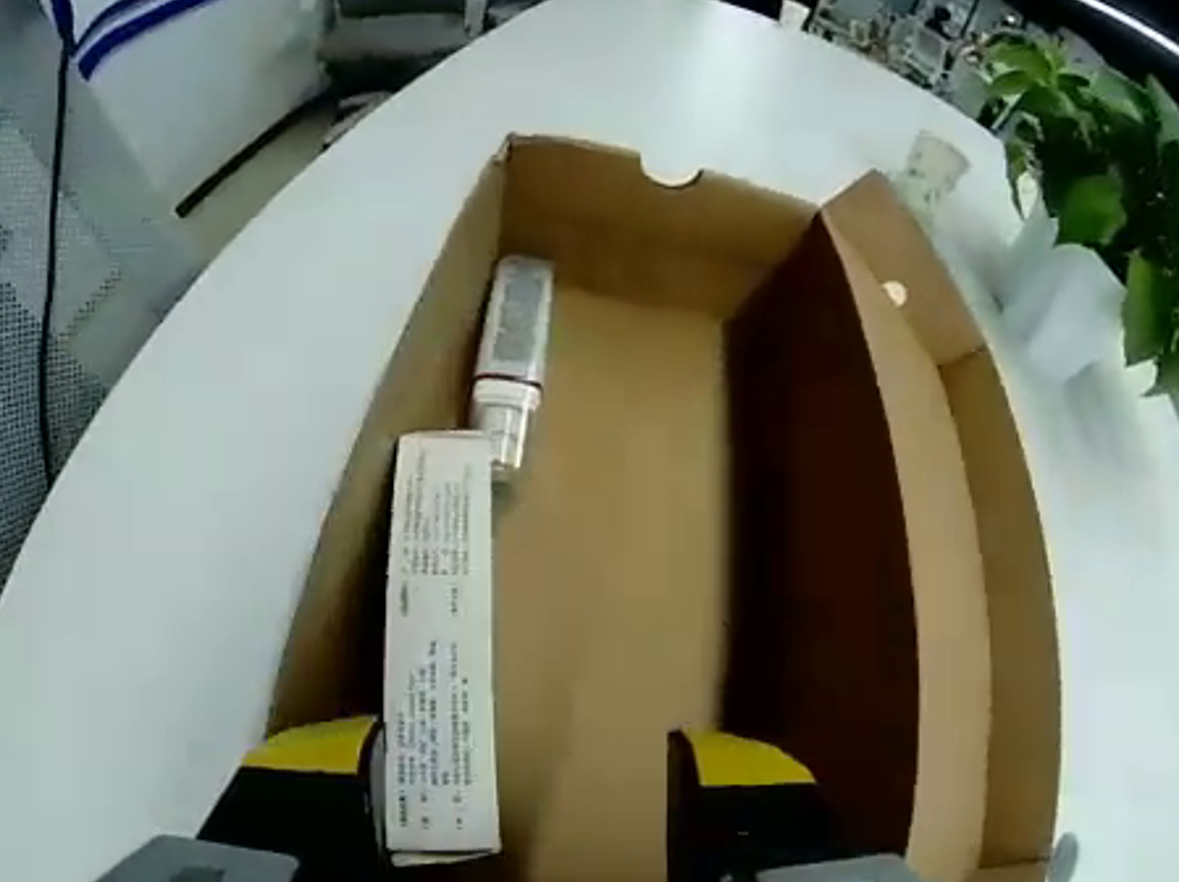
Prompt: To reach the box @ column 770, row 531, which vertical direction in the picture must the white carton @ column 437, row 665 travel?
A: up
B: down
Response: A

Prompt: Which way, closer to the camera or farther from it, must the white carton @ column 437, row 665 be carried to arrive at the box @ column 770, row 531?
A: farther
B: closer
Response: A

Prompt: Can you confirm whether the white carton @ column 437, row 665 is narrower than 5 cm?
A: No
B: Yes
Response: B

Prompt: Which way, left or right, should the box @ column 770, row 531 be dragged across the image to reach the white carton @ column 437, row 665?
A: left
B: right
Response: A

